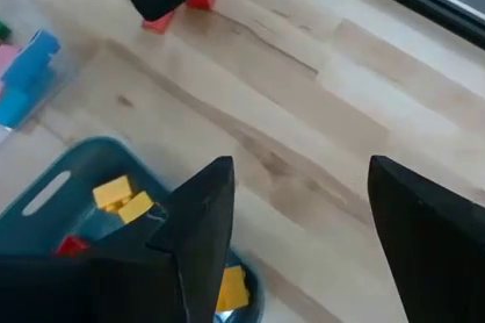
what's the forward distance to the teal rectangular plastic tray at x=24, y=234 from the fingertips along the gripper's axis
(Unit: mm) 162
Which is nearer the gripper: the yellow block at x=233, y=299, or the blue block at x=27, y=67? yellow block
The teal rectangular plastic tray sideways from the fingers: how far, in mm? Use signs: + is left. +220
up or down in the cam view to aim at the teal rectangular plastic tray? down
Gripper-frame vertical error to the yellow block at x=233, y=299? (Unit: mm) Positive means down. +198
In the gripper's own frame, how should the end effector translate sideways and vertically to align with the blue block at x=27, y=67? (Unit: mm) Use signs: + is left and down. (+257, +36)
